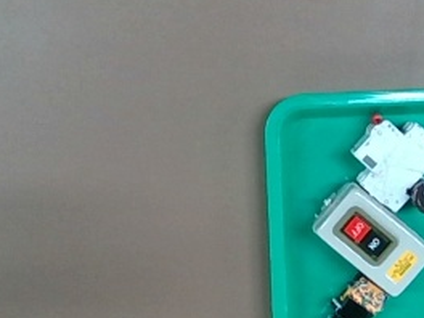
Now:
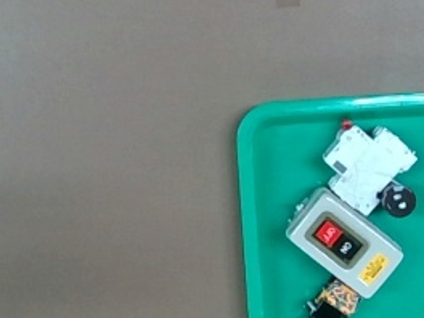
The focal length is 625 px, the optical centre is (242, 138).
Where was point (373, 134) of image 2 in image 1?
[404, 129]
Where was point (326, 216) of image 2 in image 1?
[355, 211]
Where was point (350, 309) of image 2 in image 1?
[377, 307]
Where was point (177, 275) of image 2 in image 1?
[201, 268]
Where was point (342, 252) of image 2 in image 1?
[371, 249]
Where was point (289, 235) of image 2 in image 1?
[316, 230]
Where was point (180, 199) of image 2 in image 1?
[206, 192]
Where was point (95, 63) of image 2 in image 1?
[124, 51]
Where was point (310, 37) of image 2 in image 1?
[342, 30]
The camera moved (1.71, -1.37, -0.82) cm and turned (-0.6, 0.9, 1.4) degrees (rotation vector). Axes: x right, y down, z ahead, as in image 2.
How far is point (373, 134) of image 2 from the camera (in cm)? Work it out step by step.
Same point in image 1: (404, 129)
Lens distortion: small
Without the rotation = (404, 129) rotated by (0.6, -0.9, -1.4) degrees = (393, 119)
Parallax in x = 393 − 373 = 20 px
Pixels from centre = 393 − 242 = 151 px
Depth = (focal length × move right − pixels from centre × move ahead) ÷ parallax = (625 × 1.71 − 151 × (-0.82)) ÷ 20 = (1068.75 − (-123.82)) ÷ 20 = 1192.57 ÷ 20 = 59.6 cm
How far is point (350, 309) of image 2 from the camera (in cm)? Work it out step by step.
Same point in image 1: (377, 307)
Lens distortion: small
Without the rotation = (377, 307) rotated by (0.6, -0.9, -1.4) degrees = (370, 296)
Parallax in x = 370 − 350 = 20 px
Pixels from centre = 370 − 242 = 128 px
Depth = (focal length × move right − pixels from centre × move ahead) ÷ parallax = (625 × 1.71 − 128 × (-0.82)) ÷ 20 = (1068.75 − (-104.96)) ÷ 20 = 1173.71 ÷ 20 = 58.7 cm
